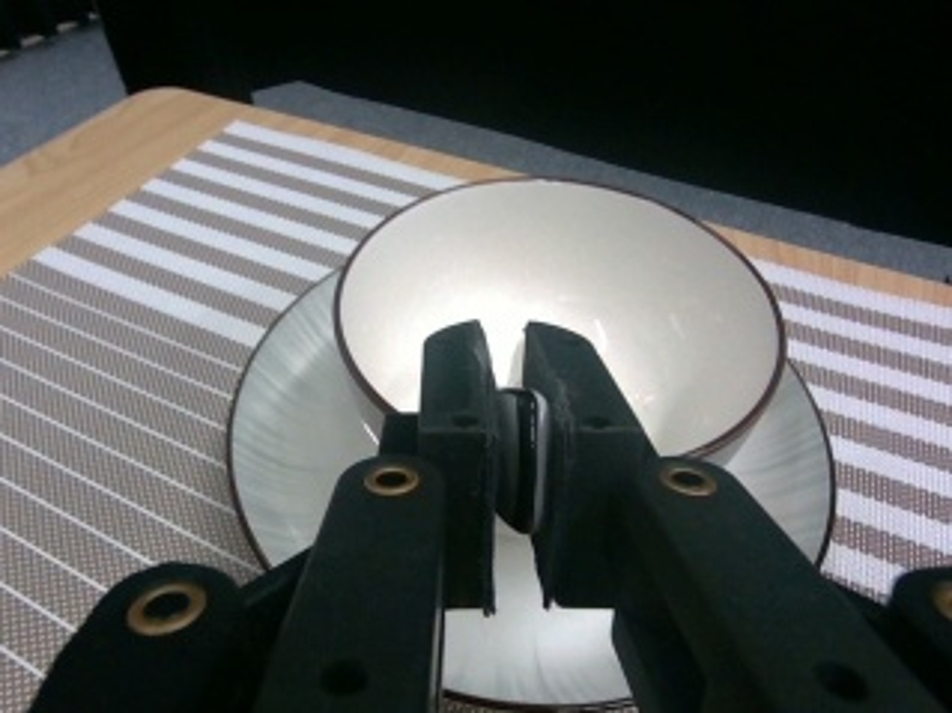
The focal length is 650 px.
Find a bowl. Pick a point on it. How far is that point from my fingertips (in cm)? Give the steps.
Where the fingertips would meet: at (497, 402), depth ≈ 11.4 cm
Bowl: at (508, 252), depth ≈ 21.0 cm
Ahead = object depth - fingertip depth = 21.0 - 11.4 = 9.6 cm
Right of the fingertips ≈ 1.2 cm
Down from the fingertips ≈ -4.2 cm
Distance = √(ahead² + right² + down²) = √(9.6² + 1.2² + (-4.2)²) = 10.5 cm
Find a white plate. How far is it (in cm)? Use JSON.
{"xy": [532, 657], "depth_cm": 16.8}
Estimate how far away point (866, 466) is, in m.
0.22
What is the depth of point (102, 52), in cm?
191.4
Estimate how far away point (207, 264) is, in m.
0.30
